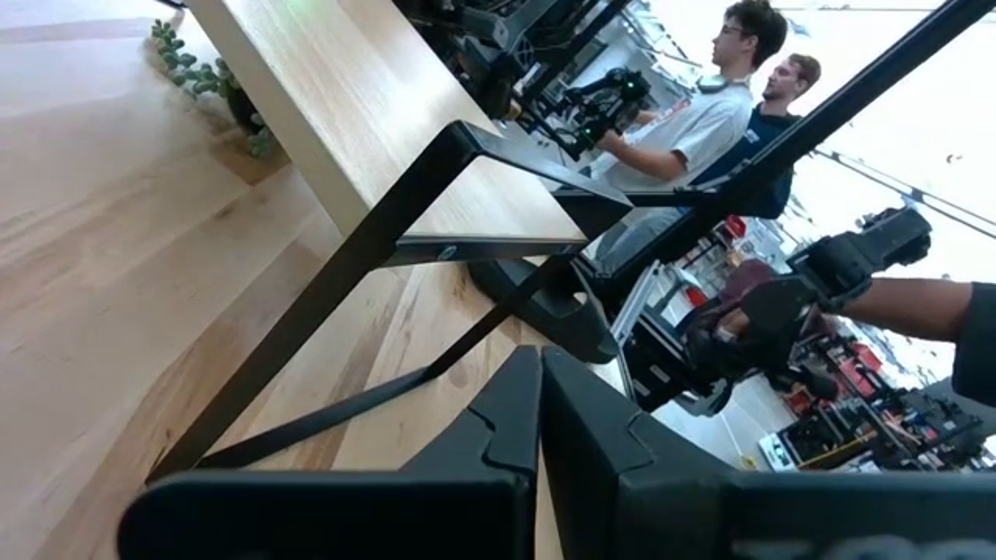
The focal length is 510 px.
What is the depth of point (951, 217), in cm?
340.4
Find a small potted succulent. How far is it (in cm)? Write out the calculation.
Location: (198, 80)
Edges: (152, 29), (275, 142)
Span in the image = sqrt((275 - 152)^2 + (142 - 29)^2) = 167 px
True span: about 11.7 cm
Depth = focal length * true span / span in the image = 510 * 11.7 / 167 = 35.7 cm
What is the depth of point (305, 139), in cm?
13.4
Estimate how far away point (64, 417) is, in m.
0.177
